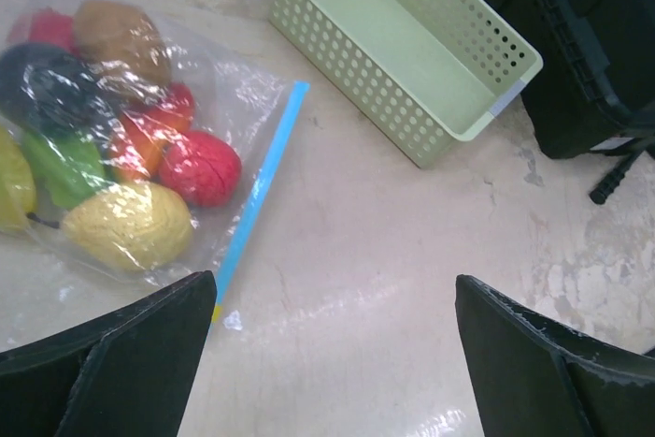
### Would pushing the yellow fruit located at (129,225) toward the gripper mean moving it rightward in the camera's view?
Yes.

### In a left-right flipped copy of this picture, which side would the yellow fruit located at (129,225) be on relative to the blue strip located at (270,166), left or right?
Right.

